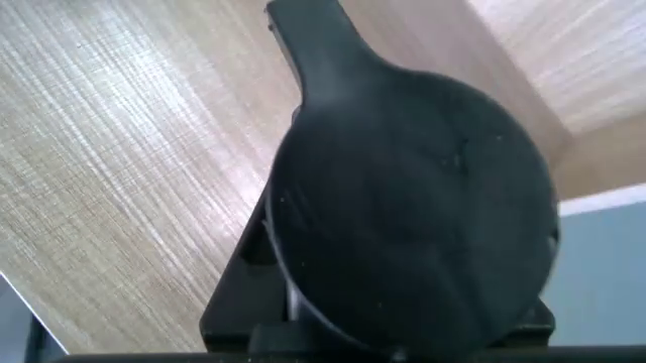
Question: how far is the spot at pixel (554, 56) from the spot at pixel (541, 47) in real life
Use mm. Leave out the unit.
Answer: 17

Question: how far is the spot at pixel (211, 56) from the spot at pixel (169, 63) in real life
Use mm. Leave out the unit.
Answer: 30

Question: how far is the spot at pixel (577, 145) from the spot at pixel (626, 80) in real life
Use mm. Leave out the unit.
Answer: 85

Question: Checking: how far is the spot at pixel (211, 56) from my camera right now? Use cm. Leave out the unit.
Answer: 24.4

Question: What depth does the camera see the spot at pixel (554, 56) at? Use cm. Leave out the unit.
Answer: 35.3

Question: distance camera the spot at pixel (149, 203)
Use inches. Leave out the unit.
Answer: 8.0

